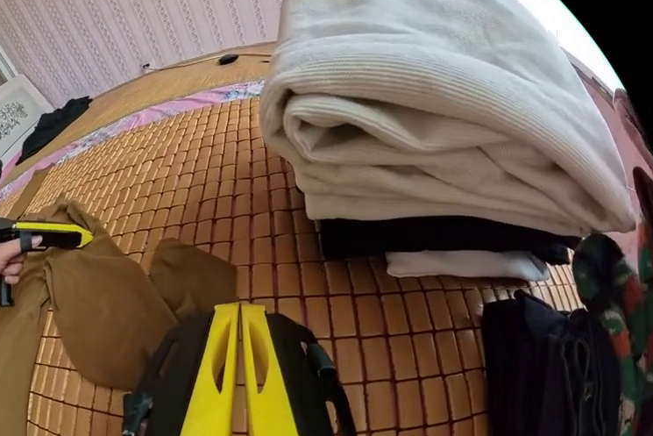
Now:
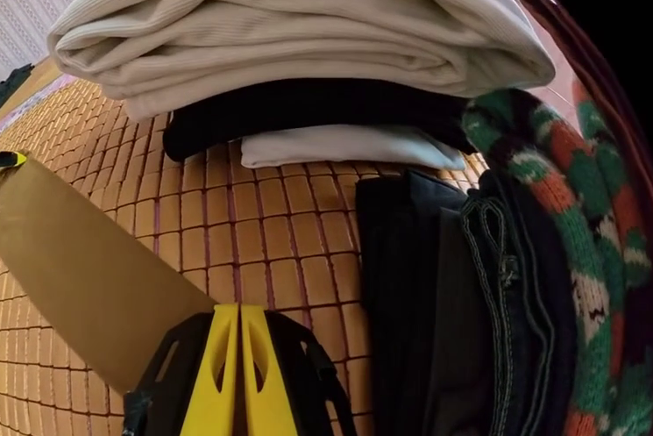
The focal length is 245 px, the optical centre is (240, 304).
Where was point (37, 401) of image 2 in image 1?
out of view
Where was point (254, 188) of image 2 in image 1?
[401, 300]
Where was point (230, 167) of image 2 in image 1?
[373, 272]
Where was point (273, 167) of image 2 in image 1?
[414, 278]
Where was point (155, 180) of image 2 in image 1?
[294, 273]
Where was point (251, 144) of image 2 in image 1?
[404, 257]
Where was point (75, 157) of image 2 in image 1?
[174, 218]
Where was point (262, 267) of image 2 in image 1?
[416, 384]
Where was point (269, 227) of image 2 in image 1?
[419, 344]
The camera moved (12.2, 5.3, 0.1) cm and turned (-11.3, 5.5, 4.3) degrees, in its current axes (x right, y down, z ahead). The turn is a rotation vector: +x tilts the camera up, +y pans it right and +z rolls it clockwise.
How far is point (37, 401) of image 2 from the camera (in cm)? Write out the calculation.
Match in image 1: out of view, so can't triangulate
Depth: about 20.7 cm
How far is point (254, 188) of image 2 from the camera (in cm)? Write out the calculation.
Match in image 1: (401, 300)
Lens distortion: too large to triangulate
Depth: about 21.9 cm
